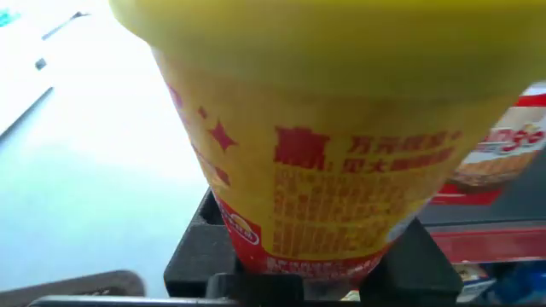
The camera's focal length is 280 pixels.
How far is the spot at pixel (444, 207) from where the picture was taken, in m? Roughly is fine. ~0.33 m
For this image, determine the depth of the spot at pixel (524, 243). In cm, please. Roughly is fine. ~32 cm
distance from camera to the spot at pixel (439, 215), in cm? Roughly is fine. ~32 cm
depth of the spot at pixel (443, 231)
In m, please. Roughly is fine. ~0.31 m
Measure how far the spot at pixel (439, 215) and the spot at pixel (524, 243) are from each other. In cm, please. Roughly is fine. ~10 cm
